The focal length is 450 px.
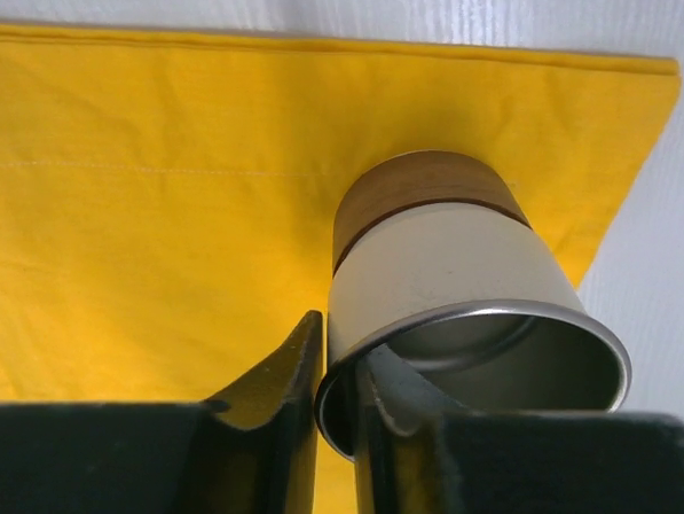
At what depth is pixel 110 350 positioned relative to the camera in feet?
0.725

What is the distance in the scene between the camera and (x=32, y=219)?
17.3cm

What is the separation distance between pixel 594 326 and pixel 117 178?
0.157 meters

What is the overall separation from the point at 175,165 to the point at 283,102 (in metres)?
0.046

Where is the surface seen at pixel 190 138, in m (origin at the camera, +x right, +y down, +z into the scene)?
(-0.052, -0.040, 0.153)

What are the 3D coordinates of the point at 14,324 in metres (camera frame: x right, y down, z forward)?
(-0.153, 0.031, 0.208)

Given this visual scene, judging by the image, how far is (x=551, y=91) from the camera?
0.144 m

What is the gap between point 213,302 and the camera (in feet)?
0.660

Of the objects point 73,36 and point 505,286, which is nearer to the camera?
point 505,286

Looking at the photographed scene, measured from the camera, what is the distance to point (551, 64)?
5.47 inches

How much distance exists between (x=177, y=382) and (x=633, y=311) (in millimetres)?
232

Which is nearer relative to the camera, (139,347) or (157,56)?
(157,56)

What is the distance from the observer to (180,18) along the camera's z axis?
131 millimetres

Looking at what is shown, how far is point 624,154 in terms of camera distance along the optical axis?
0.159m

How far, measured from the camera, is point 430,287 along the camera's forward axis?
0.334 feet

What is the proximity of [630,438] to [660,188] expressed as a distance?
17.4 cm

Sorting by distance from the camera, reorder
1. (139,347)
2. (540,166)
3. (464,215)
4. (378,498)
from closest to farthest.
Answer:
(378,498)
(464,215)
(540,166)
(139,347)

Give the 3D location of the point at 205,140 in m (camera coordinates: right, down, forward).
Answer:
(-0.047, -0.040, 0.154)

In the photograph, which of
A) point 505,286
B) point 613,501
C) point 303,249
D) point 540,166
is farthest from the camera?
point 303,249

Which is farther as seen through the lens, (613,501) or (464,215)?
(464,215)

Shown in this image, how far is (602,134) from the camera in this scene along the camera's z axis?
15.4 centimetres

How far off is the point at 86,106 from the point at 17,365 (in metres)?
0.156

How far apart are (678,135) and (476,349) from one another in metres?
0.104
